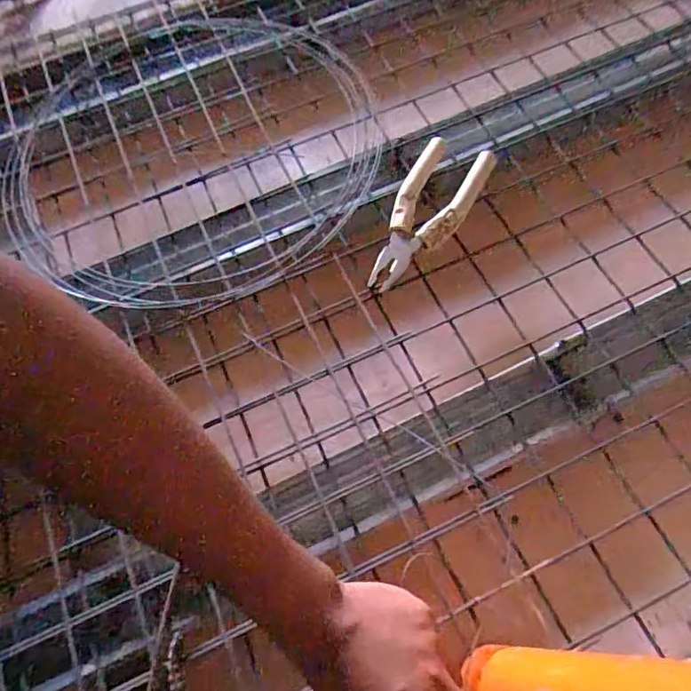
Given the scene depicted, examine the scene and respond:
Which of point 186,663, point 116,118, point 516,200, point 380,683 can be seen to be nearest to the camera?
point 380,683

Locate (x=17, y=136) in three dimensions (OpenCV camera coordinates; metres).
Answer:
(-0.415, -0.265, 0.668)

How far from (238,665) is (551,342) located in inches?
15.56

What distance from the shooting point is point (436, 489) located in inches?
18.33

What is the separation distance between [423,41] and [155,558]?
31.77 inches

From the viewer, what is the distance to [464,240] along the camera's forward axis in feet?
1.846

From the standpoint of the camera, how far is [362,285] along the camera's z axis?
542 millimetres

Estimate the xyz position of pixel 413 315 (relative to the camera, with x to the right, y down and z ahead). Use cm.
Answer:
(6.9, -3.0, 53.7)

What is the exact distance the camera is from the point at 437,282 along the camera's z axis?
549mm

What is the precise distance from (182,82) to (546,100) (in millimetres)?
475

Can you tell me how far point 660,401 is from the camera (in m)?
0.500

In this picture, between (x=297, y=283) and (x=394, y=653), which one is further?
(x=297, y=283)

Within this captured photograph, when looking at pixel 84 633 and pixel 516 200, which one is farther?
pixel 516 200

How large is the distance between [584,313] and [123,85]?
2.093 feet

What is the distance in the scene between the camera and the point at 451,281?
0.551 meters

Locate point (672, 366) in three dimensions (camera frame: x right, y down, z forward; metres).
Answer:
(0.317, 0.020, 0.512)

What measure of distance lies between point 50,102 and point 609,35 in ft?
2.522

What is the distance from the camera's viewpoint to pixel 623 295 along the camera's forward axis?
533 mm

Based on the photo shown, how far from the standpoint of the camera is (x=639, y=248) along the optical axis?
21.83 inches

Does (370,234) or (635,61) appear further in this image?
(635,61)

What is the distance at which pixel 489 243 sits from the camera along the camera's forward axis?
0.574 metres

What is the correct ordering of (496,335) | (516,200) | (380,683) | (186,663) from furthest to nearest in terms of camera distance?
(516,200)
(496,335)
(186,663)
(380,683)

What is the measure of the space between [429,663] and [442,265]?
36.5 cm
